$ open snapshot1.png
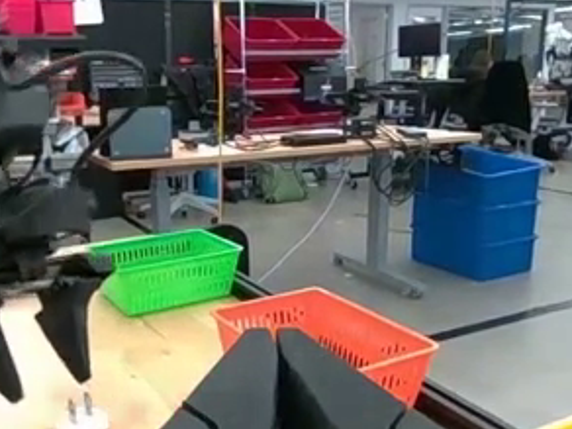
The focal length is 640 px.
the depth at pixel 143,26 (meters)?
Around 3.64 m
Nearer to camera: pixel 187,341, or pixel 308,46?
Pixel 187,341
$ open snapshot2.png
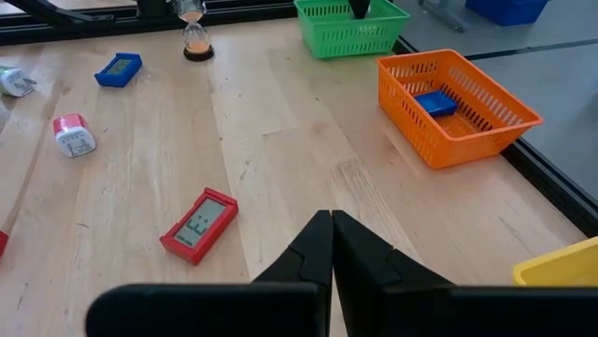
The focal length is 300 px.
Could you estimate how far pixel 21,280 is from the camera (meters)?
Around 0.23 m
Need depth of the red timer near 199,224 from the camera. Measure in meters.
Around 0.26 m
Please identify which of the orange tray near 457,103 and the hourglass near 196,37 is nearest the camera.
The orange tray
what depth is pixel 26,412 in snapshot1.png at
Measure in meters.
Around 0.47 m
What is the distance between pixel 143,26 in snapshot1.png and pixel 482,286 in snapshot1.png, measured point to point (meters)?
Around 2.28 m
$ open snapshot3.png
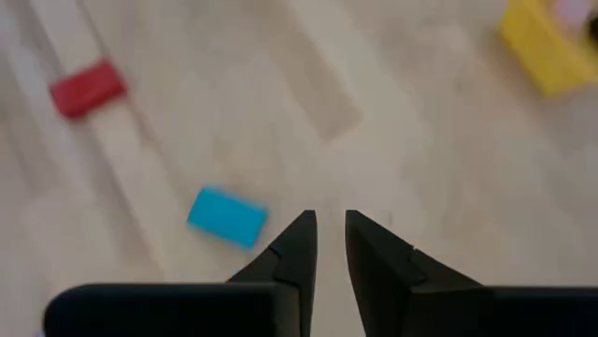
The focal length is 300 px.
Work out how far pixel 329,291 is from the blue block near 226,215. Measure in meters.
Around 0.11 m
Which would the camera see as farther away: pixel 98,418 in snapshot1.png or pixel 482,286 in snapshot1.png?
Pixel 482,286 in snapshot1.png
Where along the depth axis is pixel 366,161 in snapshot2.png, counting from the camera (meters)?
Around 0.33 m
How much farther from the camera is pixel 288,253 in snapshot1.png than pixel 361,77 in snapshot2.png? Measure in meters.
2.86 m
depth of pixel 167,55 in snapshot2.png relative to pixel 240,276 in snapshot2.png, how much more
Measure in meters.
Around 0.22 m
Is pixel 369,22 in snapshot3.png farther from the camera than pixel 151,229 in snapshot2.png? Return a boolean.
True
